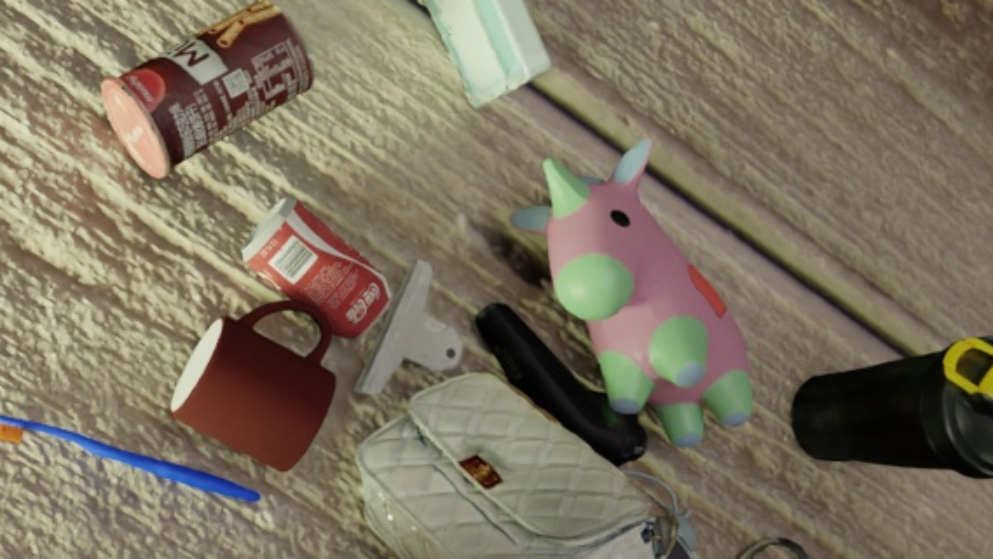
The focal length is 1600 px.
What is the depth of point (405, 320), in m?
1.07
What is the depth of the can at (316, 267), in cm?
106.4
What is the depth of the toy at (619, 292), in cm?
112.5
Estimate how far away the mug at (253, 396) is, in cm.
103.3
